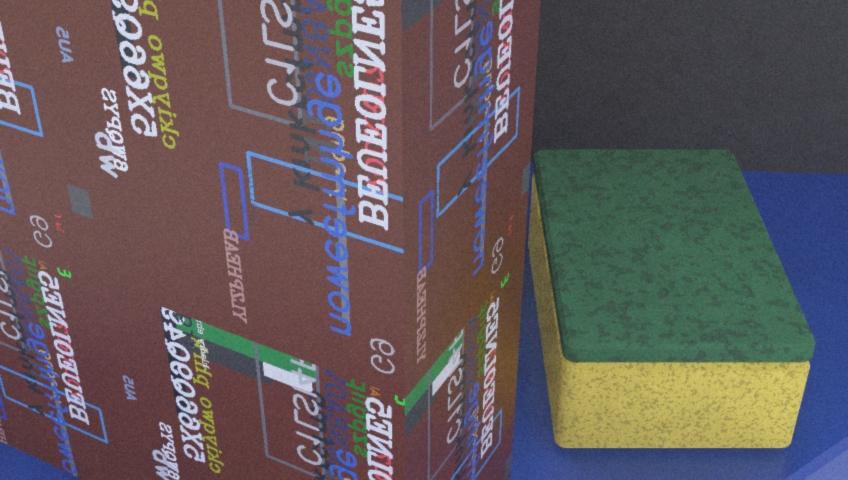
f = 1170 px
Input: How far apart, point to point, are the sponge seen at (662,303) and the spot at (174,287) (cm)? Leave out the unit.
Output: 12.4
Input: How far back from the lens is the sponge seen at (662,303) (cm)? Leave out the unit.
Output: 28.9
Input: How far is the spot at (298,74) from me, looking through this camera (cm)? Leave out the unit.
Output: 18.5
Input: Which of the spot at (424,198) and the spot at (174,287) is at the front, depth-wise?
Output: spot at (424,198)
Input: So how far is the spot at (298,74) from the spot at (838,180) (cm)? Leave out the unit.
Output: 27.4
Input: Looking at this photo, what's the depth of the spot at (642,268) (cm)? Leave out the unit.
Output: 30.2
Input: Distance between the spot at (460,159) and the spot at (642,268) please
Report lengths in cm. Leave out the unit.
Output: 11.1
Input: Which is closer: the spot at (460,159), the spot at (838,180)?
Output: spot at (460,159)
